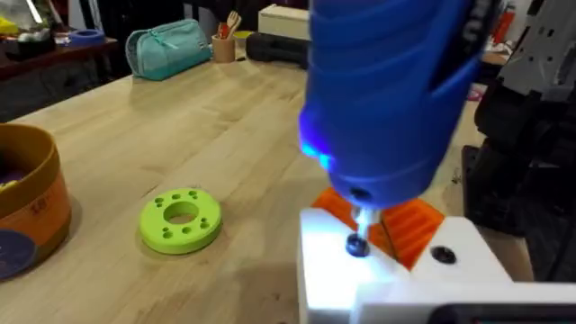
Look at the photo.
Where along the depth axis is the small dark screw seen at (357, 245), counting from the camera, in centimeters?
9.8 cm.

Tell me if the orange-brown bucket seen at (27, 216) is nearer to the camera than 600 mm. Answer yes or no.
Yes.

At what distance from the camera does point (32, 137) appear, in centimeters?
34.3 cm.

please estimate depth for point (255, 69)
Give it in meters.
0.820 m.

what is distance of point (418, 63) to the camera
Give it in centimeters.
9.3 cm.

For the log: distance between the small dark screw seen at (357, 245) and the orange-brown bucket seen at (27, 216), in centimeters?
31.1 cm.

